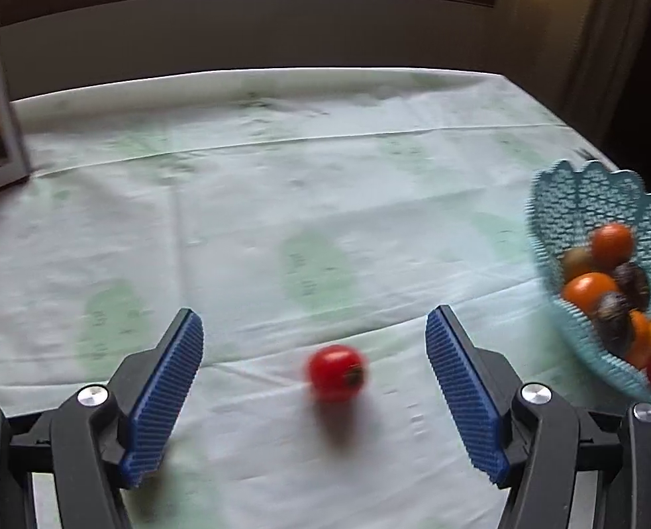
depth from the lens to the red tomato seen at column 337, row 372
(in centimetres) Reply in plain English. Seen from the camera, the red tomato seen at column 337, row 372 lies at a depth of 17.8cm.
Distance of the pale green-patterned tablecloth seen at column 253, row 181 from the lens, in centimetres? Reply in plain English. The distance between the lens and the pale green-patterned tablecloth seen at column 253, row 181 is 29.4cm.
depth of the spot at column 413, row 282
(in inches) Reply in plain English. The distance from the camera to the spot at column 413, row 282 is 9.8in.
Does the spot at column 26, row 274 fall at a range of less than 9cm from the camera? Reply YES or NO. NO
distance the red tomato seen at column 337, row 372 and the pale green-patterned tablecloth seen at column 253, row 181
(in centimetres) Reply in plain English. Measured in 3D, the distance from the red tomato seen at column 337, row 372 to the pale green-patterned tablecloth seen at column 253, row 181 is 17.0cm.
